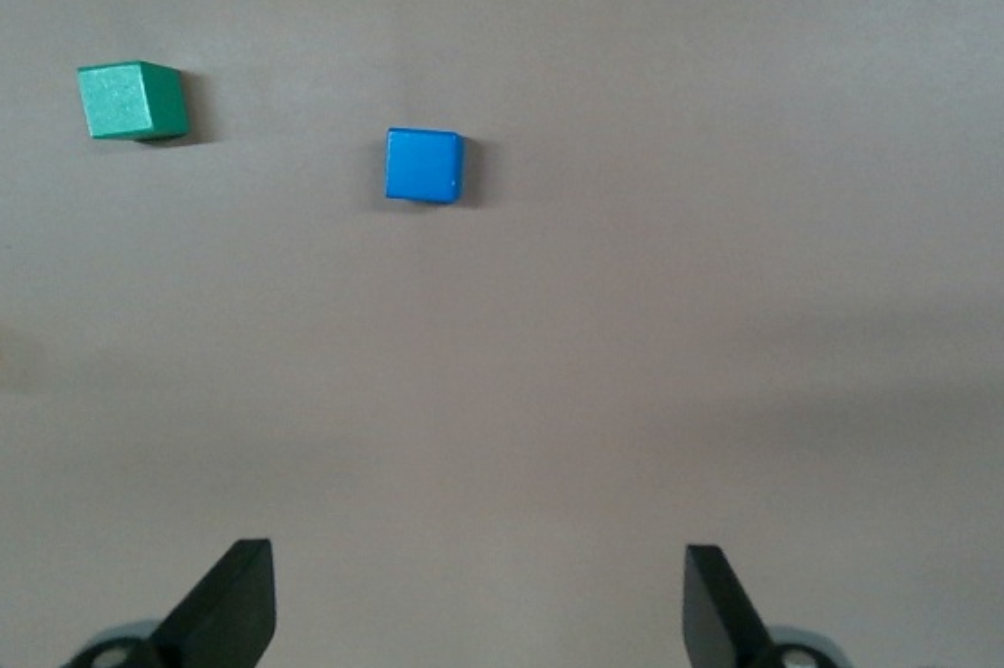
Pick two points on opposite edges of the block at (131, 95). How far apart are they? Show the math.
Real size ≈ 5.5 cm
Edges: (128, 61), (137, 140)
Apparent size = sqrt((137 - 128)^2 + (140 - 61)^2) = 80 px
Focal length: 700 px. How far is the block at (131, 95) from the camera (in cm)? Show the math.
Distance = focal length * real size / apparent size = 700 * 5.5 / 80 = 48.1 cm
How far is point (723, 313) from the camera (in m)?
0.55
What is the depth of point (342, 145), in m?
0.54
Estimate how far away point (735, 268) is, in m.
0.55
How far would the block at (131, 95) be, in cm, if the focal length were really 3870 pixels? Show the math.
Distance = focal length * real size / apparent size = 3870 * 5.5 / 80 = 266.1 cm
